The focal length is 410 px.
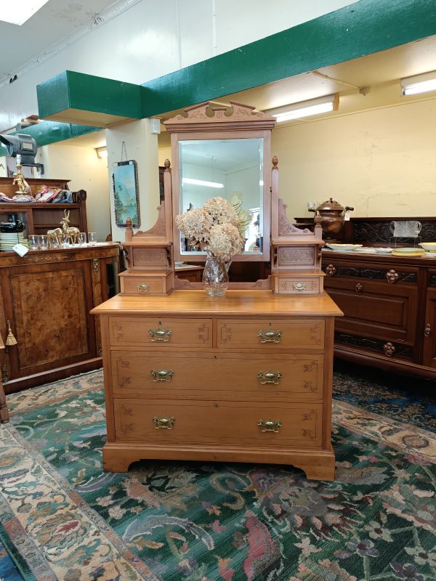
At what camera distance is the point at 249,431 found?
236 centimetres

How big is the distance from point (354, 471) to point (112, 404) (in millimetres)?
1467

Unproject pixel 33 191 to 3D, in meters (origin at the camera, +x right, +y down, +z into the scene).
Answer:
(-2.69, -1.44, 6.02)

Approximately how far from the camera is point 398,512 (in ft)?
6.81

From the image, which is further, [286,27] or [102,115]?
[102,115]

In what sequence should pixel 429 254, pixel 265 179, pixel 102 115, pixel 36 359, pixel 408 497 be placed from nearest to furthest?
pixel 408 497 → pixel 265 179 → pixel 429 254 → pixel 36 359 → pixel 102 115

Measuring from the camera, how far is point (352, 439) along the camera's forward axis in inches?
108

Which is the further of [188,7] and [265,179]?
[188,7]

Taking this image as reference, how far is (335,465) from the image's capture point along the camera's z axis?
243cm

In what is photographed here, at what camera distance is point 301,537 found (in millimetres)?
1928

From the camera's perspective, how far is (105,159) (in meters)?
7.35

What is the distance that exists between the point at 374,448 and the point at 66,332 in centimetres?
281

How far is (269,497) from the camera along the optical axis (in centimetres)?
220

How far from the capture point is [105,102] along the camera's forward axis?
14.6ft

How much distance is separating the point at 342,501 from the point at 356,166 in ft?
11.9

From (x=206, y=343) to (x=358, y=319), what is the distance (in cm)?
184

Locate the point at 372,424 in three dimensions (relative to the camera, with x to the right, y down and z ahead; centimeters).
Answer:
(110, 96, 295)

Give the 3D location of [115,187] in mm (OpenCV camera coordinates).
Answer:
(-1310, -1319, 5305)

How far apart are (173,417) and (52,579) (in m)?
0.92

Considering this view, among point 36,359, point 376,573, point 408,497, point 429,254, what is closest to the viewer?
point 376,573

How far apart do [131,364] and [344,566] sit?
1.41 metres

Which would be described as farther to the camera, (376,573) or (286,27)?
(286,27)

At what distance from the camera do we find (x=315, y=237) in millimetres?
2617
